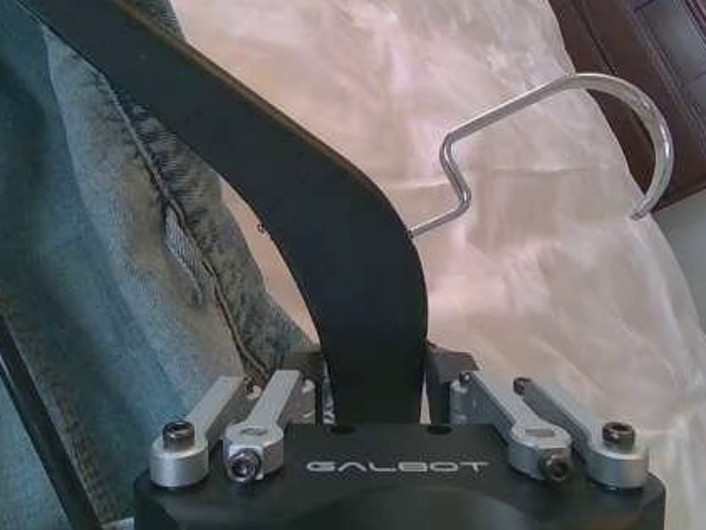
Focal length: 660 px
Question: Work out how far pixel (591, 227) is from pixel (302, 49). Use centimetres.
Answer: 60 cm

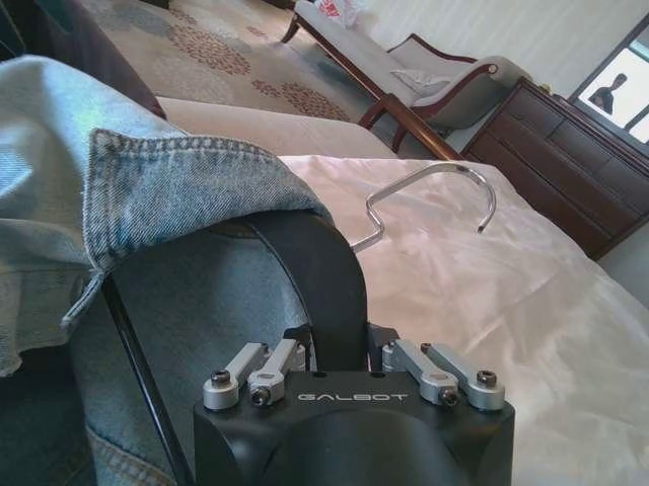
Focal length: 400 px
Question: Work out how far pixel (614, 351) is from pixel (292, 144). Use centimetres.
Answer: 95 cm

